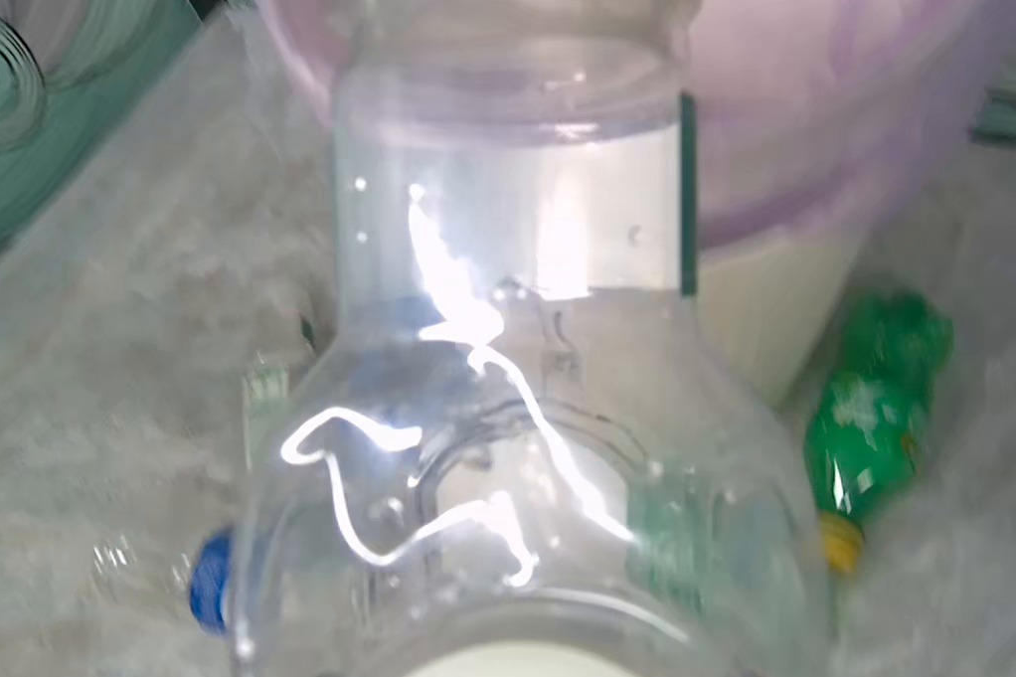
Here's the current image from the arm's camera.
With the camera unmoved, the horizontal direction the yellow cap at (841,534) must move in to be centred is left.
the on-screen vertical direction for getting the yellow cap at (841,534) to the green bottle at (895,344) is up
